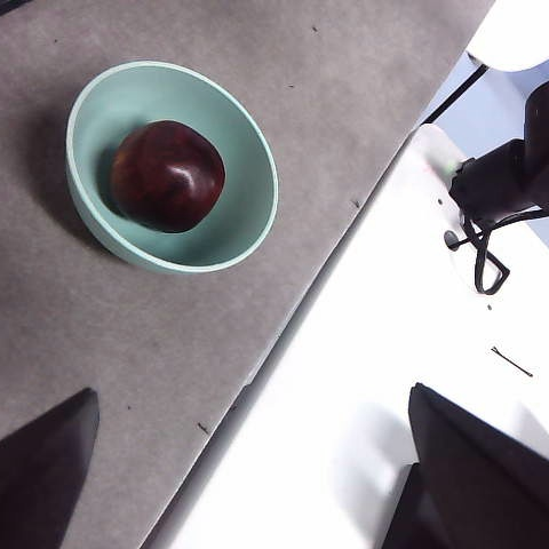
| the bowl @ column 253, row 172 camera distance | 32 cm |
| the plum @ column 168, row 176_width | 6 cm |
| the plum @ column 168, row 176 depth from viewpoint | 27 cm |
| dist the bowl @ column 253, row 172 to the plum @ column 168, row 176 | 7 cm |
